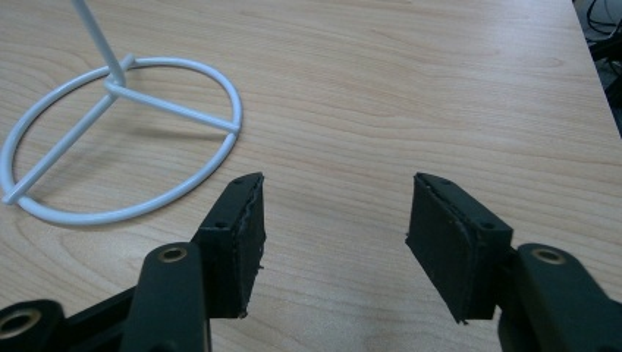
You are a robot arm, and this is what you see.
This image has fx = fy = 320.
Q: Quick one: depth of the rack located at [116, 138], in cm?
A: 19.0 cm
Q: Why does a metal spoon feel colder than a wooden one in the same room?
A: Metal conducts heat away from your hand faster than wood does.
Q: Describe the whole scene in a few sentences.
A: A black two-fingered gripper reaches in from the bottom of the view, with its jaws apart and nothing between them. Beyond it is a light wood-grain tabletop with a white wire stand that has a round base and an upright rod. Some dark items and cables are partly visible past the edge of the table.
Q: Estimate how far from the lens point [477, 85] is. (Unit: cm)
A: 21.2 cm
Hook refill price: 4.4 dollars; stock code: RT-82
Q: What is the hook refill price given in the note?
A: 4.4 dollars
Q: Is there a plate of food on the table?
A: No, there isn't.
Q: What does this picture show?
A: It shows an open black gripper above a wood-grain table, with a white wire stand with a circular base nearby.
